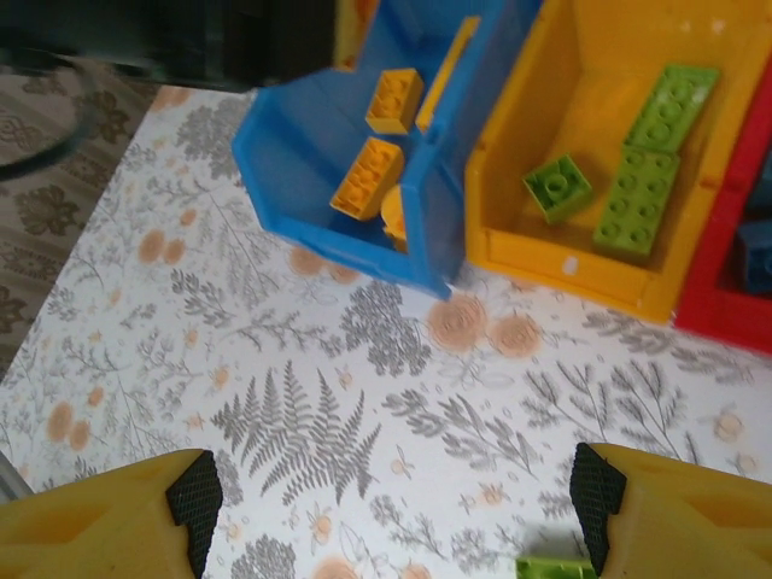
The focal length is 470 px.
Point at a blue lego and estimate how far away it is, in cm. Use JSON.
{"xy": [754, 234], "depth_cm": 23.0}
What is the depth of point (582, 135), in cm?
32.3
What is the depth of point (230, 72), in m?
0.156
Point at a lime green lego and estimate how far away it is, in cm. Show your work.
Position in the image: (559, 186)
Edge pixels: (546, 164), (574, 213)
Size in pixels = √((574 - 546)² + (213 - 164)²) = 56 px
Actual size ≈ 3.6 cm
Distance from the camera = focal length × actual size / size in pixels = 470 × 3.6 / 56 = 30.2 cm
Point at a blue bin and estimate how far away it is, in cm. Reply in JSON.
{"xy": [304, 132], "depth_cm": 34.9}
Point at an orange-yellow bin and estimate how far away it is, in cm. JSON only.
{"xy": [596, 54], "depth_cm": 31.6}
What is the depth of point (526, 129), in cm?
29.0
